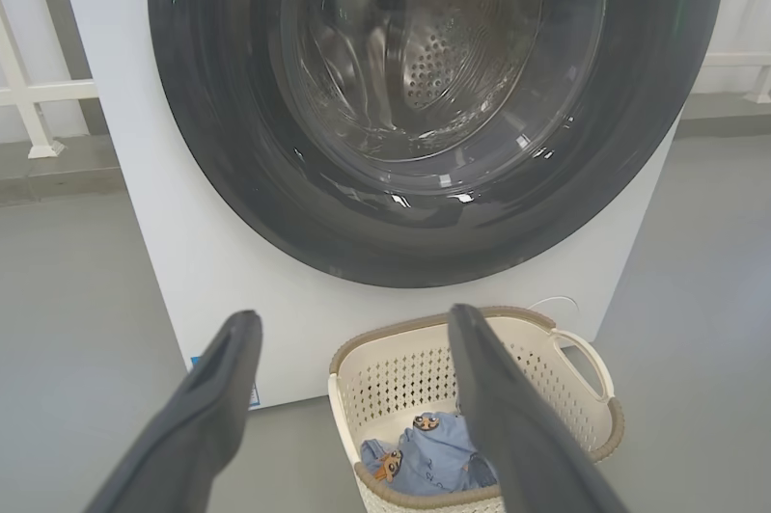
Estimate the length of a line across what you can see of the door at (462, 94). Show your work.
True span ~ 46.4 cm
Opposite edges: (164, 94), (687, 94)
Span in pixels = 687 - 164 = 523 px
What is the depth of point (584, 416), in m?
0.517
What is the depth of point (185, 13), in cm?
33.3
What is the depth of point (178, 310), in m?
0.494
